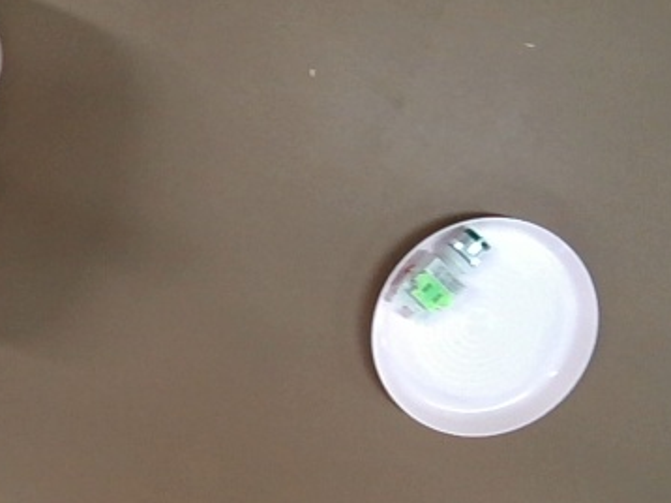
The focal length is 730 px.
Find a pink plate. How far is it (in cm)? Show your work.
Location: (499, 333)
Endpoints: (403, 409), (566, 245)
Apparent size = √((566 - 403)² + (409 - 245)²) = 231 px
Actual size ≈ 18.7 cm
Depth = focal length · actual size / apparent size = 730 · 18.7 / 231 = 59.1 cm
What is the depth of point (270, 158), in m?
0.56
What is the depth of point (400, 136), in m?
0.56
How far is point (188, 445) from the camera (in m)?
0.61
